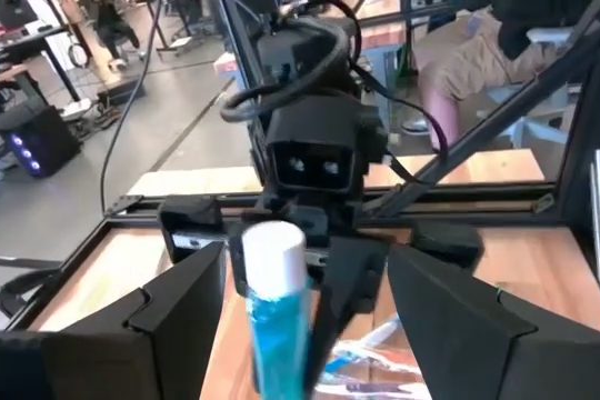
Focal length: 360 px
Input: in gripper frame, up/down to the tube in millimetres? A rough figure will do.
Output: down: 28
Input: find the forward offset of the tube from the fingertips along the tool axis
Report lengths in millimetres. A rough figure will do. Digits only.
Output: 15
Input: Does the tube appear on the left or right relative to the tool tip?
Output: left
